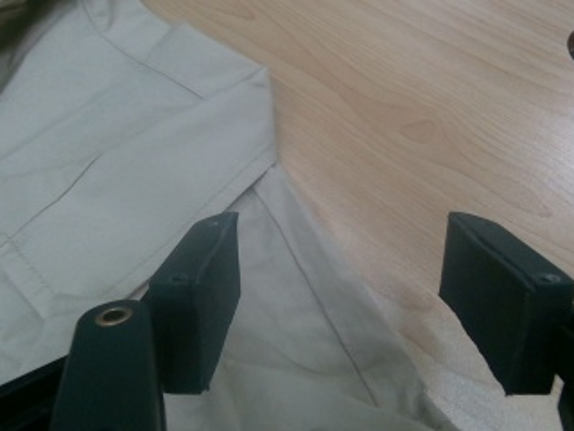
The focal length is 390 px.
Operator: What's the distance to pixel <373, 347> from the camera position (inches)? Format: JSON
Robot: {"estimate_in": 4.4}
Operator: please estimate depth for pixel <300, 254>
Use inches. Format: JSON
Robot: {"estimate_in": 5.0}
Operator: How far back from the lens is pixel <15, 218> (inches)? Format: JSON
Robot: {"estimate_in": 5.3}
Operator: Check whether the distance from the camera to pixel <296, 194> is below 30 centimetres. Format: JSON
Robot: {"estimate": true}
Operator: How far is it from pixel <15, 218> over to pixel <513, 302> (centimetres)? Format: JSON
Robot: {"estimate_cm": 14.9}
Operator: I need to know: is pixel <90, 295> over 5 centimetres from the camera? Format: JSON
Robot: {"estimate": true}
